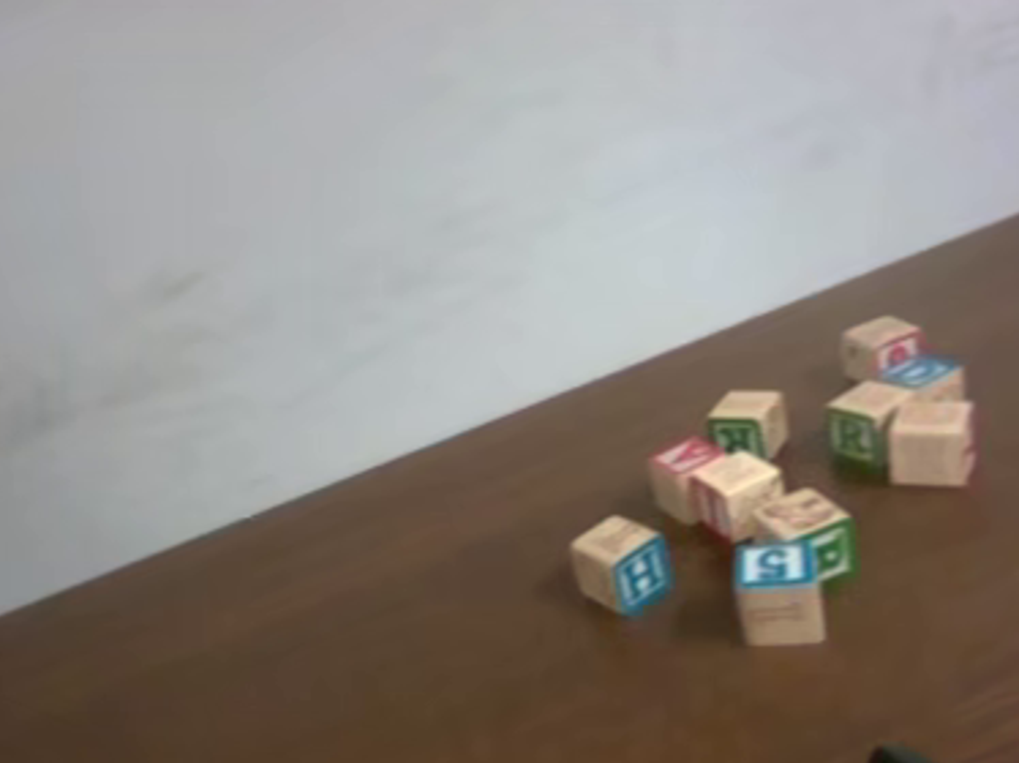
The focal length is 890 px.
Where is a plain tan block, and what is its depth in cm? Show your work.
Location: (935, 426)
Endpoints: (933, 404), (933, 483)
Span in the image = 483 - 404 = 79 px
Physical span ≈ 3.7 cm
Distance from the camera = focal length * physical span / span in the image = 890 * 3.7 / 79 = 41.7 cm
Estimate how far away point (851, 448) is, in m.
0.45
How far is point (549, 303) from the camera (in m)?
0.62
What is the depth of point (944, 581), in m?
0.36
